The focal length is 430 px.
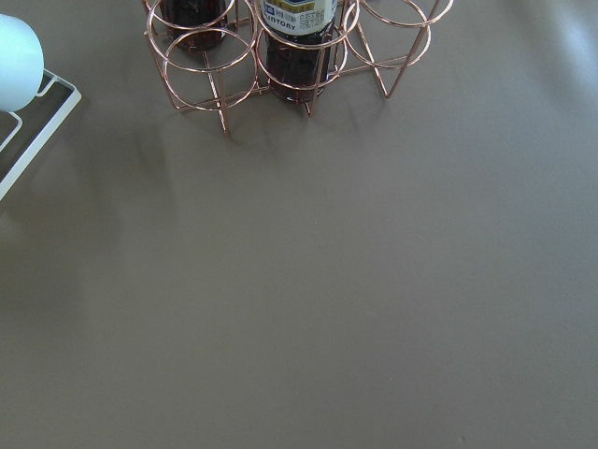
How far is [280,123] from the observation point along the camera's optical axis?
1.476 feet

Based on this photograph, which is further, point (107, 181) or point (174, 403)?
point (107, 181)

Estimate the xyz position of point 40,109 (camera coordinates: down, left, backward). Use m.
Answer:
(-0.115, 0.255, -0.426)

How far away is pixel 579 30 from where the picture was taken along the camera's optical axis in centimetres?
51.3

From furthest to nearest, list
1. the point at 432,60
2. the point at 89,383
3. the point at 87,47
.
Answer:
the point at 432,60 > the point at 87,47 > the point at 89,383

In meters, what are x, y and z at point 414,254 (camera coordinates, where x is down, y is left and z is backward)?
(0.027, -0.113, -0.428)

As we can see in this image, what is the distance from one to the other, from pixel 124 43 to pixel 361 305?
36.4 centimetres

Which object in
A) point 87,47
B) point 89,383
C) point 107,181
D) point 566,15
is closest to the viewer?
point 89,383

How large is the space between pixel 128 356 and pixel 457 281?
313mm

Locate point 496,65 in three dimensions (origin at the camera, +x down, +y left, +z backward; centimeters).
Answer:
(-18.3, -22.3, -49.1)

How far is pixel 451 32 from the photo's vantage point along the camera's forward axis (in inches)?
19.54

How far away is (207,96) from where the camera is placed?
17.69 inches

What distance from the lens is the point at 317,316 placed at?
40.5 cm

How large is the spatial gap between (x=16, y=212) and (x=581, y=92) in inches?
23.93

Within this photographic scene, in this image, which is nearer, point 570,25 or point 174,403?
point 174,403

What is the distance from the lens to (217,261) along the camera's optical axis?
40.9 centimetres

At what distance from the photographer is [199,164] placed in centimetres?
43.1

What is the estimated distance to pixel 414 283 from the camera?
42.1 cm

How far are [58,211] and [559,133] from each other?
20.61 inches

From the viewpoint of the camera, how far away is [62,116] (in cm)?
42.8

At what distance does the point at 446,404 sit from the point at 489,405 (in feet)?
0.134

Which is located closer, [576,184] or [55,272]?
[55,272]

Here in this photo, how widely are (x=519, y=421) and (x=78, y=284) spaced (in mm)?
421
